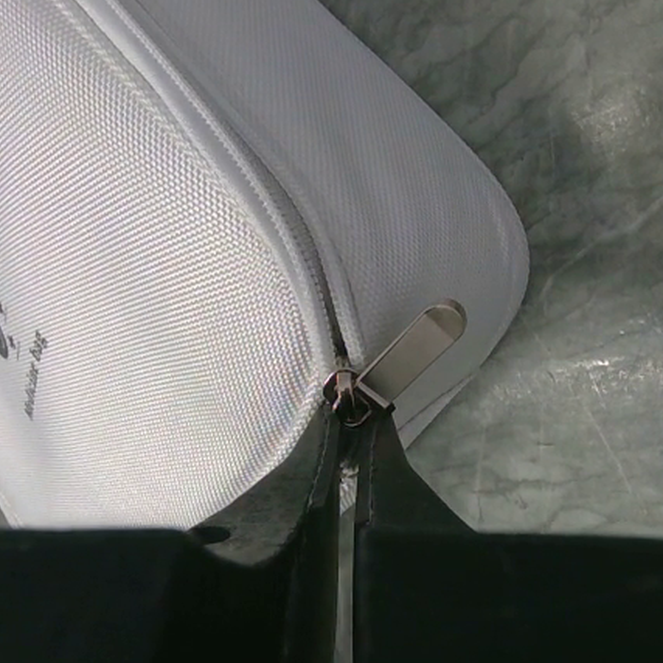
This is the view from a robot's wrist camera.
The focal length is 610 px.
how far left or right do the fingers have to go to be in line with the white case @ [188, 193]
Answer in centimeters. Left by 3.5 centimeters.
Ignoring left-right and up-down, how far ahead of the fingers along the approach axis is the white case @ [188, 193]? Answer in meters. ~0.025 meters.
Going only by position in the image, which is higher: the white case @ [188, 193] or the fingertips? The white case @ [188, 193].
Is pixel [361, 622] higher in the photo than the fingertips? No.
